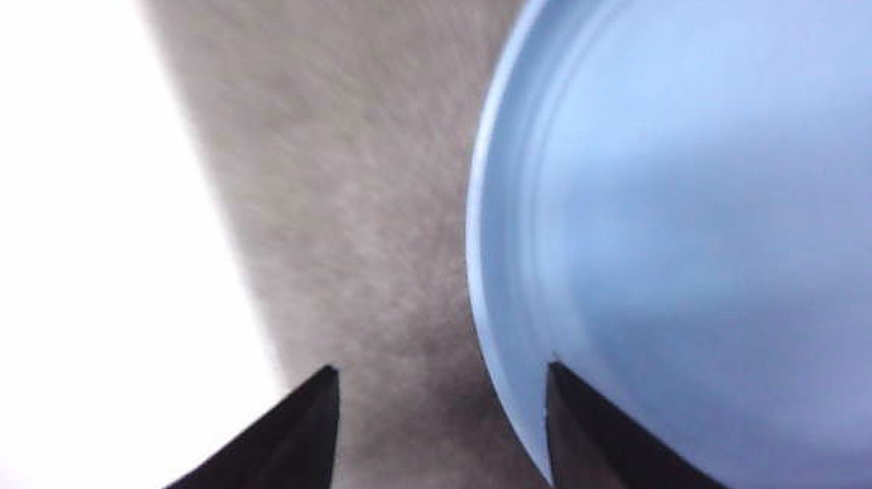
Input: Looking at this frame, how far are the fingertips from the blue plate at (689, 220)?
Output: 0.087 m
